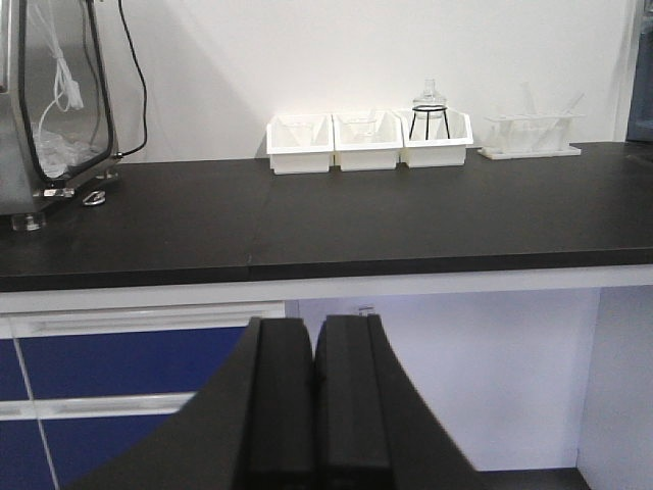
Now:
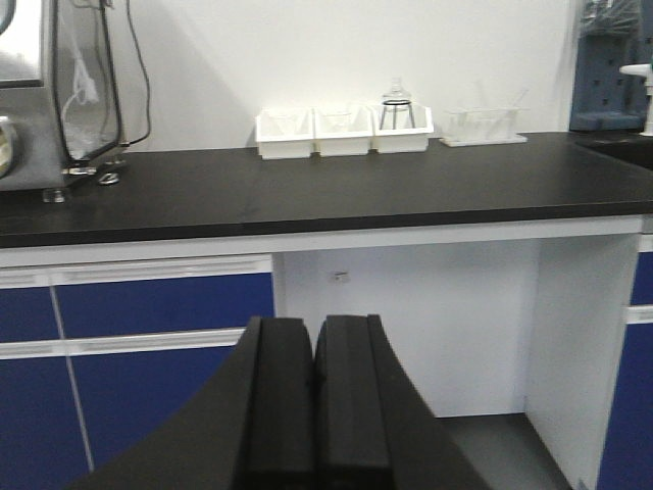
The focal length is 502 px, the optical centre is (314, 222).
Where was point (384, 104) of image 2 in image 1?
[414, 110]
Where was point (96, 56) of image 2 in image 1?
[84, 54]
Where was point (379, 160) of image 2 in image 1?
[409, 177]
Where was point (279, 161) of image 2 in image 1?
[293, 177]
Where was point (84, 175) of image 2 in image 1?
[60, 197]
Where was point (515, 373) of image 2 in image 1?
[565, 421]
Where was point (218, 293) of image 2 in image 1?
[219, 349]
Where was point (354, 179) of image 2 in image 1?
[384, 202]
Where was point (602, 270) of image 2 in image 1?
out of view
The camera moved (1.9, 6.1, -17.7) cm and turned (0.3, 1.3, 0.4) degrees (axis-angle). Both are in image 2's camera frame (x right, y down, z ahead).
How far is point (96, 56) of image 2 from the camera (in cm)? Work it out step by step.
Match in image 1: (84, 54)
Lens distortion: small
Without the rotation = (84, 54) rotated by (-0.3, -1.3, -0.4) degrees = (69, 57)
Disparity in x = 69 - 96 = -27 px
Pixels from centre = 69 - 314 = -245 px
Depth = (focal length * move right - pixels from centre * move ahead) / disparity = (502 * 1.9 - (-245) * (-17.7)) / (-27) = (953.8 - 4336.5) / (-27) = -3382.7 / (-27) = 125.3 cm
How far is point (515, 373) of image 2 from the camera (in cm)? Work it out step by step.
Match in image 1: (565, 421)
Lens distortion: small
Without the rotation = (565, 421) rotated by (-0.3, -1.3, -0.4) degrees = (553, 420)
Disparity in y = 420 - 373 = 47 px
Pixels from centre = 420 - 222 = 198 px
Depth = (focal length * move down - pixels from centre * move ahead) / disparity = (502 * 6.1 - 198 * (-17.7)) / 47 = (3062.2 - (-3504.6)) / 47 = 6566.8 / 47 = 139.7 cm
